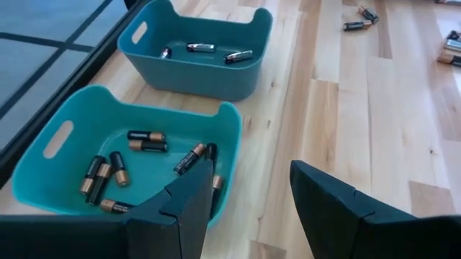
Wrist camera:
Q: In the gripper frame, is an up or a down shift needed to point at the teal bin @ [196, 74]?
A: For pointing at the teal bin @ [196, 74], the required vertical shift in gripper coordinates is up.
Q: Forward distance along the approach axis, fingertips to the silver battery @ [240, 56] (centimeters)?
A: 32.2 centimeters ahead.
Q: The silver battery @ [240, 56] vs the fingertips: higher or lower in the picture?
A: In the picture, the silver battery @ [240, 56] appears higher than the fingertips.
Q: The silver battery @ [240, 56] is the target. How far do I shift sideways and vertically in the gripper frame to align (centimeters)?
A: Shift 0.3 centimeters to the right and 4.1 centimeters up.
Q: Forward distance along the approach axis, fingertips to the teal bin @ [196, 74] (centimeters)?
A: 22.4 centimeters ahead.
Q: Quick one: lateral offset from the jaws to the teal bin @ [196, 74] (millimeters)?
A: From here, 59 millimeters to the left.
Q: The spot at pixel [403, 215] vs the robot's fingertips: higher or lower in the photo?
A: The spot at pixel [403, 215] is lower in the photo.
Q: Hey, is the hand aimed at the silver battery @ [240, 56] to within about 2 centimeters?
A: no
